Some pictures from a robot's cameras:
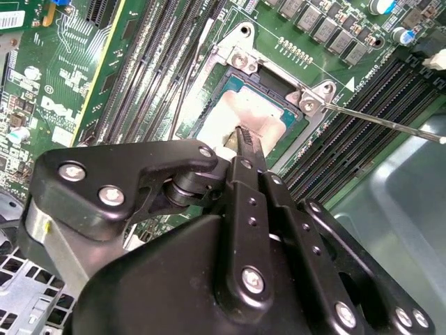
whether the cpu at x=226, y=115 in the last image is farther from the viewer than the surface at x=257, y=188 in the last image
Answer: yes
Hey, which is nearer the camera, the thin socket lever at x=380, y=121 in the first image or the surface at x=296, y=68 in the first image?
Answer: the thin socket lever at x=380, y=121 in the first image
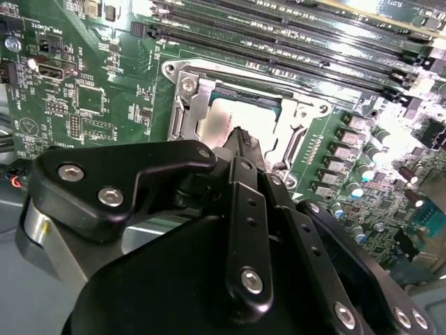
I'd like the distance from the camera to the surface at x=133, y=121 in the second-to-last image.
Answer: 6.7 in
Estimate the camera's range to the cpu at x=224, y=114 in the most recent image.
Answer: 6.5 in
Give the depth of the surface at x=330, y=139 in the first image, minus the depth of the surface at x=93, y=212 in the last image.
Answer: 4.0 in
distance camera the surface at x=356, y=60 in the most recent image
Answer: 6.0 in
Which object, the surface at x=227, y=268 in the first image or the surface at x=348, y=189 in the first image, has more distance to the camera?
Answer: the surface at x=348, y=189 in the first image
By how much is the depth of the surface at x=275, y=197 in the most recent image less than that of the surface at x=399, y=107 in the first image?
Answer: 1.8 in
